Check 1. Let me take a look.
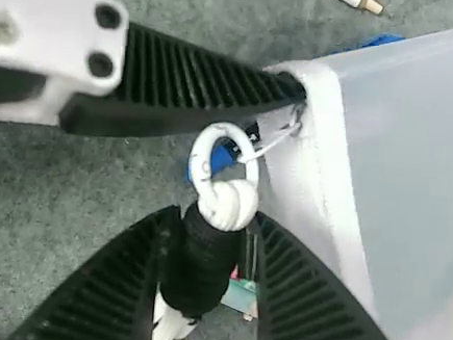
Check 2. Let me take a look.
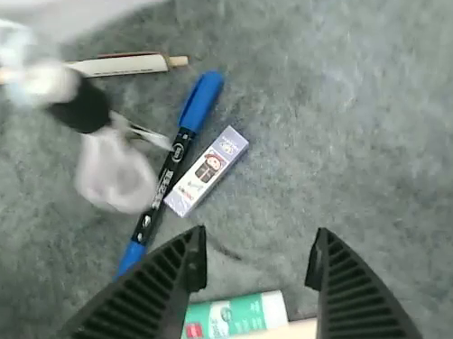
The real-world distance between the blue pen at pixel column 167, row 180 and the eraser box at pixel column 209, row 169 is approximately 0.027m.
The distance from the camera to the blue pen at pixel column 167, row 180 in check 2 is 0.250m.
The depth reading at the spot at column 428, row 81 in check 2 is 0.249m.
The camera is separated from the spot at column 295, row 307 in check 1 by 0.096m.
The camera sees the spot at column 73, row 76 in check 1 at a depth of 0.099m.
